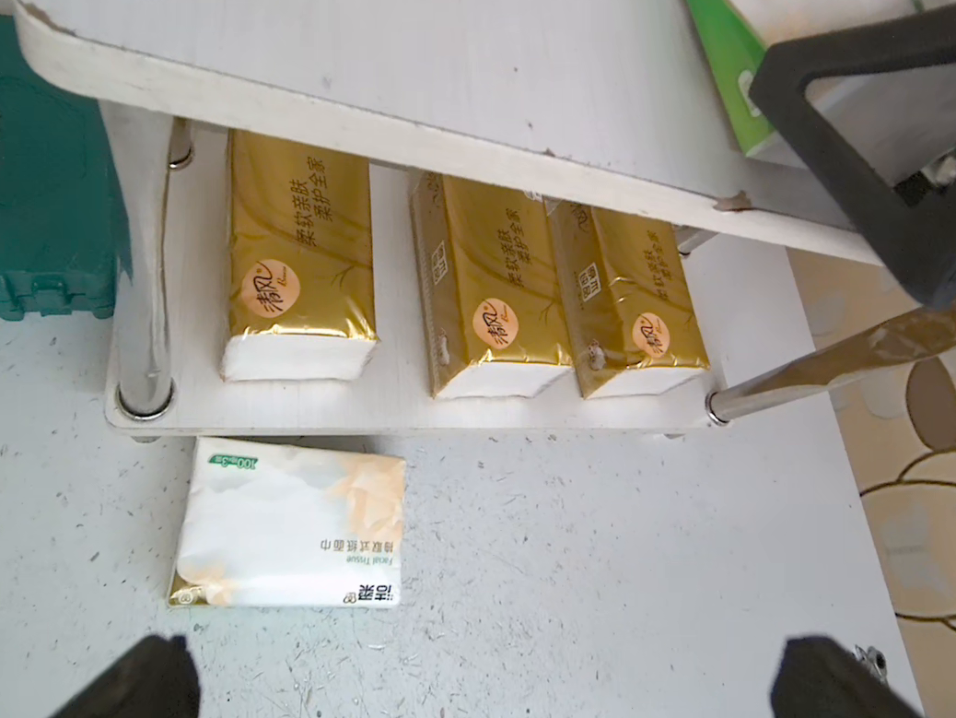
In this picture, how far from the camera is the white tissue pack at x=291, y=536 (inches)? Approximately 14.6 inches.
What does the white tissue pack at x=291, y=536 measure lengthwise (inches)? I make the white tissue pack at x=291, y=536 about 5.0 inches.
